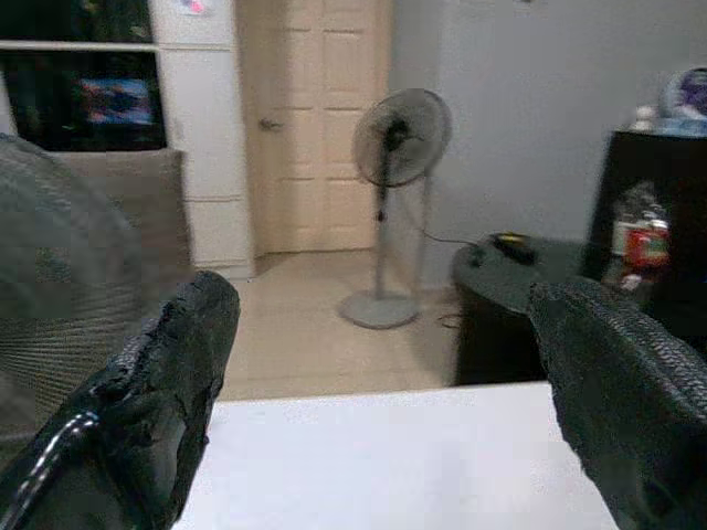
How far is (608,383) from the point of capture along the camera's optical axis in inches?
2.84

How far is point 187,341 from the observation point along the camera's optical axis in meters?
0.074

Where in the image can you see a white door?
(320, 110)

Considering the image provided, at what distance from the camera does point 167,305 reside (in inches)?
2.93

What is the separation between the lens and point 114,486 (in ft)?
0.201

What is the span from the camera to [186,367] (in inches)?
2.82

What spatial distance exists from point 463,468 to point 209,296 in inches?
13.50

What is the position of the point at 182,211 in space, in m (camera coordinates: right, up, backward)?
(-0.361, 0.103, -0.946)

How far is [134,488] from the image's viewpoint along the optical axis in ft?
0.208

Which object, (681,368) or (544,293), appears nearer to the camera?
(681,368)

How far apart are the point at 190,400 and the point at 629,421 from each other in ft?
0.223

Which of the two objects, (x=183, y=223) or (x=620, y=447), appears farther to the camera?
(x=183, y=223)

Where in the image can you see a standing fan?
(400, 138)

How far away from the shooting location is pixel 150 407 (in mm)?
62

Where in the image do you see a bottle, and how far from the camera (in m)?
(635, 239), 1.339 m

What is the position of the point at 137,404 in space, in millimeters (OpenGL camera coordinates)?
(-29, -20, -61)

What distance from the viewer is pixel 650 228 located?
133.0 cm

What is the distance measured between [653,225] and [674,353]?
1.529 metres

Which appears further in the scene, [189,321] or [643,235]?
[643,235]

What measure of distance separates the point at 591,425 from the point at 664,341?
21 millimetres
